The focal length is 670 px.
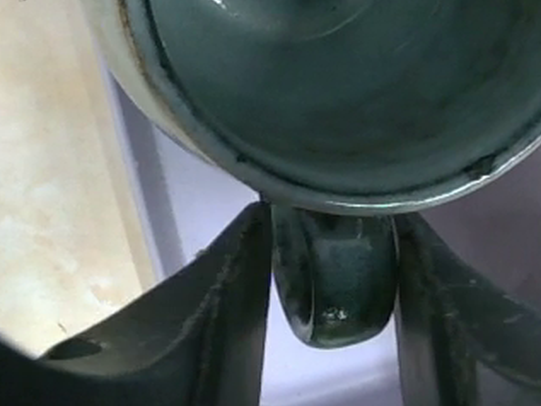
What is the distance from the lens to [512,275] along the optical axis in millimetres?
149

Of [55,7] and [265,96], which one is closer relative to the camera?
[265,96]

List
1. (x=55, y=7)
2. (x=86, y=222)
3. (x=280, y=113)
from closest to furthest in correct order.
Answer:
(x=280, y=113)
(x=55, y=7)
(x=86, y=222)

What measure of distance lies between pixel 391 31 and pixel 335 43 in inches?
0.58

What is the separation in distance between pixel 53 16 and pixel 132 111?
31mm

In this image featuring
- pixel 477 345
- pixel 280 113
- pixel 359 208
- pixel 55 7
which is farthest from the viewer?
pixel 55 7

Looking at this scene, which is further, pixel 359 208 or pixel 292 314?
pixel 292 314

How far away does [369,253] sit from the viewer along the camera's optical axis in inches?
4.69

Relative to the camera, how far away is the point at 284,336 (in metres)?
0.221

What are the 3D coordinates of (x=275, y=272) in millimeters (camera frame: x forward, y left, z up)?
(135, -1, -14)

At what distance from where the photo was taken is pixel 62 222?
0.193 m

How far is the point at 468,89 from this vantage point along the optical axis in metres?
0.113

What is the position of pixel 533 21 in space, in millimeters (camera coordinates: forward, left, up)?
(108, -45, 31)

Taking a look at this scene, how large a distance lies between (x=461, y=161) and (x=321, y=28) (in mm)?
69

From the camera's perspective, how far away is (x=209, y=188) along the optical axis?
7.61 inches

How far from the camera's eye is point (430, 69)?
12.5cm

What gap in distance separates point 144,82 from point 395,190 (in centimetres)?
4.0

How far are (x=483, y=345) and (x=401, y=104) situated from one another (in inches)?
2.30

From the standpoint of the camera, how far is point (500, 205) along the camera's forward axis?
0.542 feet

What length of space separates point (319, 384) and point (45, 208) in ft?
0.353

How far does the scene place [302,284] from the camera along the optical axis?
0.405ft

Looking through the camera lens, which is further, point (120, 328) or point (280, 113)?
point (280, 113)

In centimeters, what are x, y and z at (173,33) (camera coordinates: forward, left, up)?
(14.6, 2.1, 3.7)
